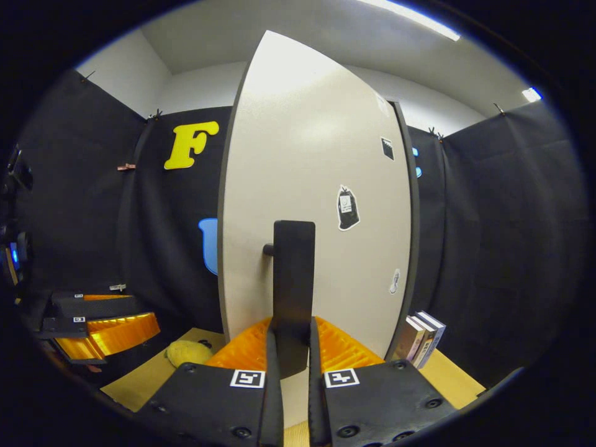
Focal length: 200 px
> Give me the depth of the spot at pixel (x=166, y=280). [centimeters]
69.2 cm
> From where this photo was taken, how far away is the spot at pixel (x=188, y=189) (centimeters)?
73.1 cm
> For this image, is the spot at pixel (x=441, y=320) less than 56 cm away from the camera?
no
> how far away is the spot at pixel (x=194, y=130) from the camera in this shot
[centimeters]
74.1 cm
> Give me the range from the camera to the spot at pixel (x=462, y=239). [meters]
0.784 m
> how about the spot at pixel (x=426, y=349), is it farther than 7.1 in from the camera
yes
